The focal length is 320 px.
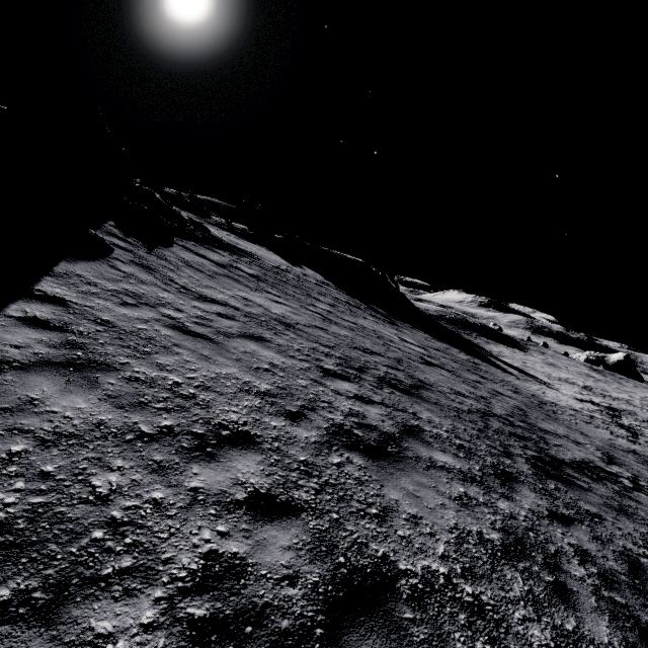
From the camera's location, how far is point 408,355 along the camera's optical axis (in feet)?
46.5

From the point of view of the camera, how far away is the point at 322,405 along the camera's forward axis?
20.1ft

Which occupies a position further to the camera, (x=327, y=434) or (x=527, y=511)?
(x=527, y=511)

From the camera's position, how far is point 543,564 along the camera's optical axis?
4.48 meters

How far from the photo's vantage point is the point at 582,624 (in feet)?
12.3

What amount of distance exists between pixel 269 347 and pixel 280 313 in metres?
3.74

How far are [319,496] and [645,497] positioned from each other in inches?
453

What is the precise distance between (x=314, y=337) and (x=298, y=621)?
26.3 feet

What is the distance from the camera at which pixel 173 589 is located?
233cm

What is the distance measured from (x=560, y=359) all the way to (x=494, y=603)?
233 feet

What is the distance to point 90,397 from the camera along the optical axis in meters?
3.74

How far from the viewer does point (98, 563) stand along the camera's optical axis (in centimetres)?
228

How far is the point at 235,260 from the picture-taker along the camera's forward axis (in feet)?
57.7

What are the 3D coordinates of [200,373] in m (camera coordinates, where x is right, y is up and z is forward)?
(-2.01, -0.80, 5.30)

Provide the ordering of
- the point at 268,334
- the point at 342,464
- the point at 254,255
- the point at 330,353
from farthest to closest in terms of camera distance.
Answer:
1. the point at 254,255
2. the point at 330,353
3. the point at 268,334
4. the point at 342,464

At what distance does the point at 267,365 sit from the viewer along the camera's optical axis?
22.2ft

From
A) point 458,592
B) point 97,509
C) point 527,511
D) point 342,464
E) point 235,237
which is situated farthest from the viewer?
point 235,237

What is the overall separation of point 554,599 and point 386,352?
9141mm

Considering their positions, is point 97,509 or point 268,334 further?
point 268,334

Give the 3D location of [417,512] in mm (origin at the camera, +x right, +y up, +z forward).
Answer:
(1258, -2536, 4352)

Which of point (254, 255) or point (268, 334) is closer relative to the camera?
point (268, 334)

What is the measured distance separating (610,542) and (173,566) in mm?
7618

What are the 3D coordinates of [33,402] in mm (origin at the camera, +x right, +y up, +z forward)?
(-2981, -807, 3330)
